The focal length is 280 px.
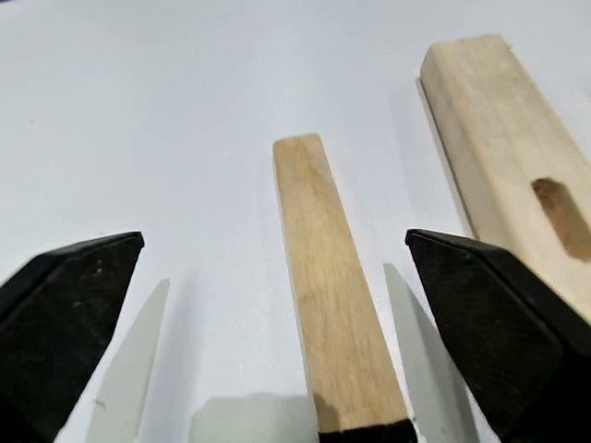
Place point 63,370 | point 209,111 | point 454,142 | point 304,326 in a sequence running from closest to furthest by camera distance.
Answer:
point 63,370 < point 304,326 < point 454,142 < point 209,111

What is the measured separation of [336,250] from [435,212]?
5.6 centimetres

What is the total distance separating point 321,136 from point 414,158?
50 mm

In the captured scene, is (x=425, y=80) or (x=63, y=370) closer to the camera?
(x=63, y=370)

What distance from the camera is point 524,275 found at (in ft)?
0.196

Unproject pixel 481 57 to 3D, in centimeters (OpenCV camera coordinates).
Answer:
(9.3, -8.7, 13.8)

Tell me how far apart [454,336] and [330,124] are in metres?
0.127

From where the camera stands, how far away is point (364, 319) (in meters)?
0.086

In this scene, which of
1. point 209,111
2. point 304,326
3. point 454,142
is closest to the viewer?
point 304,326

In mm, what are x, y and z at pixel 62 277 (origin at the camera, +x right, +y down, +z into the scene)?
(-53, 10, 64)

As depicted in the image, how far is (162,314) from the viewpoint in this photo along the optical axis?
0.378 feet

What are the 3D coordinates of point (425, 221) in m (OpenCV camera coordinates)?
(0.057, -0.005, 0.122)

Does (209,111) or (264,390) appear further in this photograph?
(209,111)

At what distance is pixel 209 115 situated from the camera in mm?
180

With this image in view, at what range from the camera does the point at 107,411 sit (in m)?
0.098

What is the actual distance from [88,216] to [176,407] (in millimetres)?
111

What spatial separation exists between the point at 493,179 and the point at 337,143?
0.247ft

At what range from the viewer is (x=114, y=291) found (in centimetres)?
8.3

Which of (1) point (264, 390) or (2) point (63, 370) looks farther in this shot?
(1) point (264, 390)

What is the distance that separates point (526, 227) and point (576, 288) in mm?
23

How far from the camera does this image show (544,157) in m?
0.107

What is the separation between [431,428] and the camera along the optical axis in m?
0.085

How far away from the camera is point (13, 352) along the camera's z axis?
52mm
